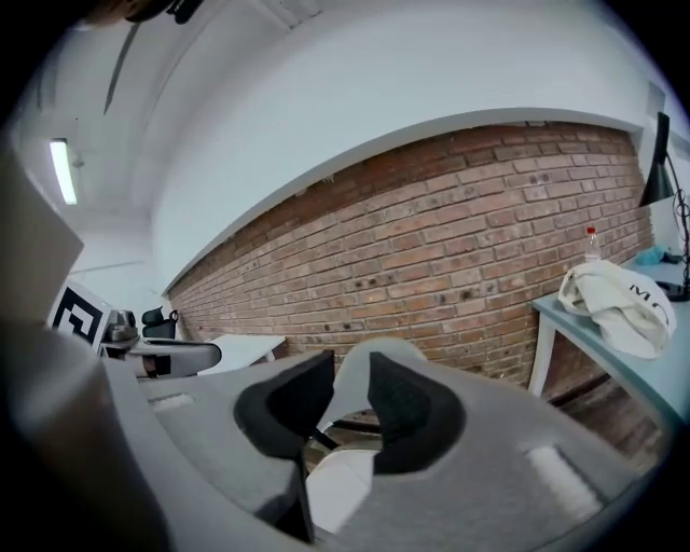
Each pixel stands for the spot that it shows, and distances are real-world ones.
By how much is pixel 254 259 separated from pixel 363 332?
2.395ft

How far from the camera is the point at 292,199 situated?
2.365 feet

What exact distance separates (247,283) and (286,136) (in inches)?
33.14

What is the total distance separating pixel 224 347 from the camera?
871mm

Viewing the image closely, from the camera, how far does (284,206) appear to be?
74.5 centimetres

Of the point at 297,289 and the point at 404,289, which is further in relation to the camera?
the point at 297,289

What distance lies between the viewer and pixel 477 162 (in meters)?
0.43

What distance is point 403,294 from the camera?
0.61 metres

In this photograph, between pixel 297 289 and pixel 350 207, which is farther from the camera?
pixel 297 289

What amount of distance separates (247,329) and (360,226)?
3.452 ft

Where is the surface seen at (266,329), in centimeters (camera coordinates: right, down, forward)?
(-52.2, 36.2, 94.1)

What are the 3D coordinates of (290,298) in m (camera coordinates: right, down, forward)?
(-0.306, 0.134, 0.819)

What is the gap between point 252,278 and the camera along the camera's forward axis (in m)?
0.91

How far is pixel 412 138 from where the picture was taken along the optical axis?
17.43 inches

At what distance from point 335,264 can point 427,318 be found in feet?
1.42

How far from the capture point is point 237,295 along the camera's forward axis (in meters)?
1.01

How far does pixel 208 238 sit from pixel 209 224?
88mm

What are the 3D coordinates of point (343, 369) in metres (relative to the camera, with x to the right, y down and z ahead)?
(-0.020, 0.344, 0.530)

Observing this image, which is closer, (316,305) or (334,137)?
(334,137)

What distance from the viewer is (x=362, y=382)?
50.5 centimetres

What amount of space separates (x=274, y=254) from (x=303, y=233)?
0.22 meters
